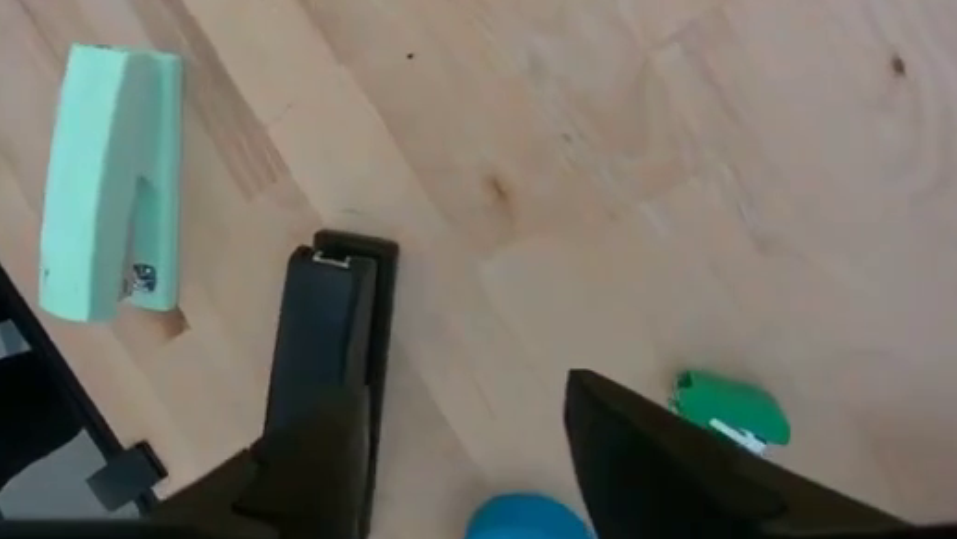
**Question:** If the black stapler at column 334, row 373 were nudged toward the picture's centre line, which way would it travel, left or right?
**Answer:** right

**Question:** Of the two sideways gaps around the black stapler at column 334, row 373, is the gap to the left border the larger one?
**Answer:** no

